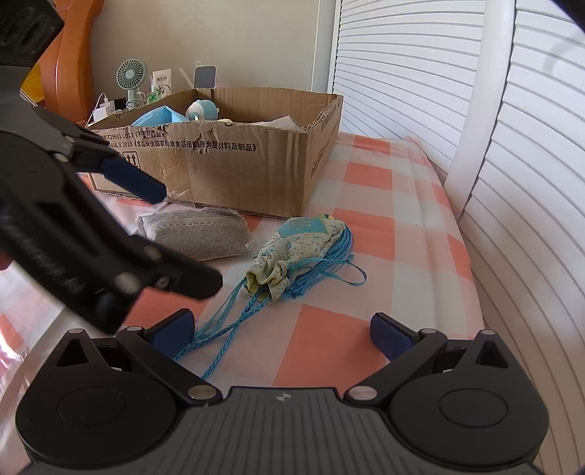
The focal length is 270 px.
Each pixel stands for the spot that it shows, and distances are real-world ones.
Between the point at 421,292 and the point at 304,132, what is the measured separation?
0.131 metres

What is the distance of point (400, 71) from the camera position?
1.387 feet

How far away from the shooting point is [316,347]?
0.137 m

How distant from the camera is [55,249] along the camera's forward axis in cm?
5.7

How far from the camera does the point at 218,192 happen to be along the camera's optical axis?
213 mm

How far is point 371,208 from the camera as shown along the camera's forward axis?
9.45 inches

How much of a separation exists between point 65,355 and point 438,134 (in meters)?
0.486

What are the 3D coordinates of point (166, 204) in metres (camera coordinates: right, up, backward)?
(-0.112, 0.043, -0.236)

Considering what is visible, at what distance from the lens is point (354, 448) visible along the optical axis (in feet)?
0.141

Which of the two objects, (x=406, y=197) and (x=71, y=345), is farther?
(x=406, y=197)

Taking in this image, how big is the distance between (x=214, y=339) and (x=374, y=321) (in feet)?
0.283

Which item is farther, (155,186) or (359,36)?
(359,36)

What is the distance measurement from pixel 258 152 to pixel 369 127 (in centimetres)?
53.8

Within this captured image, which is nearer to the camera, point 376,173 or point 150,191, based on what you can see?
point 150,191

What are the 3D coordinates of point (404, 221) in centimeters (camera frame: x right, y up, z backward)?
(10.6, 2.5, -22.6)

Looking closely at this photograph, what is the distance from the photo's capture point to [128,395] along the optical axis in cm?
5.3

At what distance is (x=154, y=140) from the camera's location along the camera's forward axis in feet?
0.635
